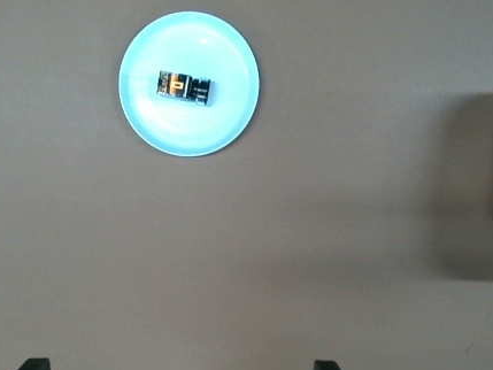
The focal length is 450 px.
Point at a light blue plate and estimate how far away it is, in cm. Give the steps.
Pixel: (192, 44)
Edges: (189, 12), (189, 155)
Span in pixels = 155 − 12 = 143 px
Actual span ≈ 18.5 cm
Depth = focal length × actual span / span in pixels = 450 × 18.5 / 143 = 58.2 cm
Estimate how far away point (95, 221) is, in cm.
63.6
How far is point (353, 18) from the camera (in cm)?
58.1
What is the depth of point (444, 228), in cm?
61.8
